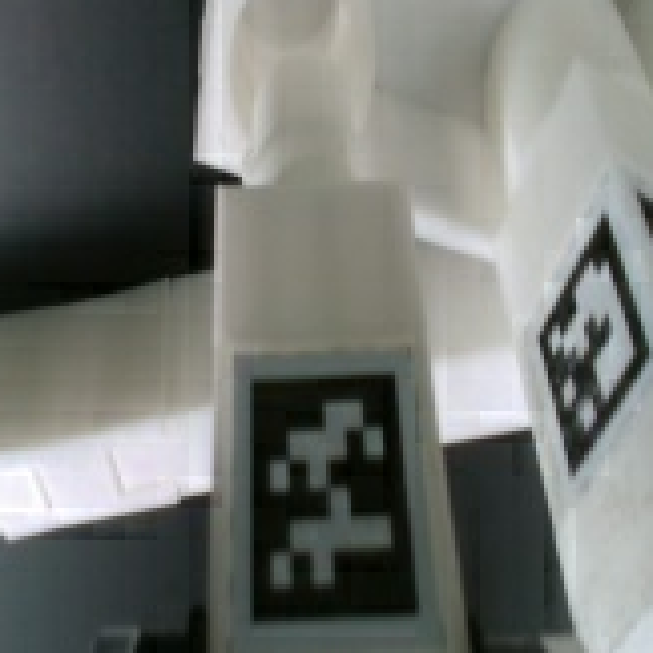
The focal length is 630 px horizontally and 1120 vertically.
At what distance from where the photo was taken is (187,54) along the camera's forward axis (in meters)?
0.156

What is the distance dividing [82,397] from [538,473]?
0.533ft

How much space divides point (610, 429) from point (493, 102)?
61 mm

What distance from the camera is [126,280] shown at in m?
0.183

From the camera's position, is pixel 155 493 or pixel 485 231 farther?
pixel 155 493

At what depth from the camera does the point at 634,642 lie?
4.05 inches

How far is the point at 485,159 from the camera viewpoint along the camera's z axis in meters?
0.161

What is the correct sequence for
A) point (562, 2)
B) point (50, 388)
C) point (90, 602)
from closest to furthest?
point (562, 2) → point (50, 388) → point (90, 602)

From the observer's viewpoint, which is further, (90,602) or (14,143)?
(90,602)

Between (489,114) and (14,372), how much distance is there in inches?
5.23

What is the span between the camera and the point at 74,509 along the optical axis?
6.86 inches

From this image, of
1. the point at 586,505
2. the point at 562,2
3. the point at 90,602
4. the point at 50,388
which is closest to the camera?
the point at 586,505

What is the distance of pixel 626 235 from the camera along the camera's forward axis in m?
0.114

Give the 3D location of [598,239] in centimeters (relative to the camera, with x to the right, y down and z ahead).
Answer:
(4.9, -0.9, 11.9)

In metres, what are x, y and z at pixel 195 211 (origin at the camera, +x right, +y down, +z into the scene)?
(-0.036, -0.018, 0.176)

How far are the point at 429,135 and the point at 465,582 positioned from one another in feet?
0.469

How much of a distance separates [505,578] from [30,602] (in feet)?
0.634

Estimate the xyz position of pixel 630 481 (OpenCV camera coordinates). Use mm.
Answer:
(49, 14, 105)

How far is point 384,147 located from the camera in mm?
151

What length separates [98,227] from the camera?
175 mm

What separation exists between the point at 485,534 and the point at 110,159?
0.165 metres

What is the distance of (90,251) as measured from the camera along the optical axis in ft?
0.584

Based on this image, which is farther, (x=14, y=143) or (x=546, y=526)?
(x=546, y=526)
